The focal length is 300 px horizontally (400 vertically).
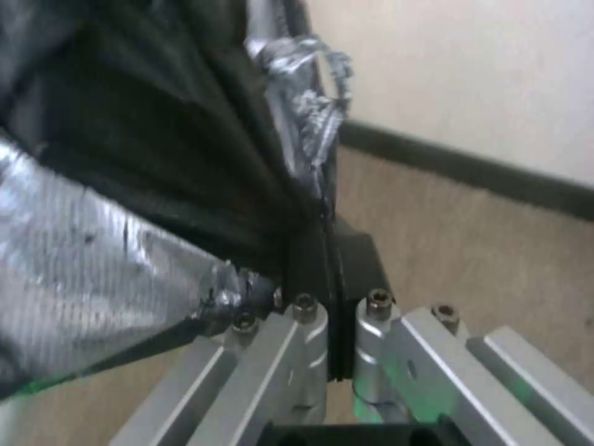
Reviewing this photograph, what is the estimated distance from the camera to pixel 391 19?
0.397 m

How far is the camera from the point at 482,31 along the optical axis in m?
0.367

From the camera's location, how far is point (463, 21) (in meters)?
0.367

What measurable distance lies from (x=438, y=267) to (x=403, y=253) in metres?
0.062

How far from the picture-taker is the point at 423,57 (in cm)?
42.1

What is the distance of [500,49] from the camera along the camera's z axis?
1.230 feet

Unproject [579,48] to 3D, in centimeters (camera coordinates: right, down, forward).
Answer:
(32.2, -15.1, 34.3)

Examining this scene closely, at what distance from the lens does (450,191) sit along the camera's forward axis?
1.880ft

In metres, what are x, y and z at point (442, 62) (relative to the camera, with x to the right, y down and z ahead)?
(0.200, -0.168, 0.417)

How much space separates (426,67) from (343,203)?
223 mm

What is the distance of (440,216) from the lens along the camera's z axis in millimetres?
560

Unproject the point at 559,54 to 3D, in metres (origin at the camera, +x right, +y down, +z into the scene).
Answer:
(0.310, -0.150, 0.355)

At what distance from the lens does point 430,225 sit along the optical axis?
55.6cm

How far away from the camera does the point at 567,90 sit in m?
0.382
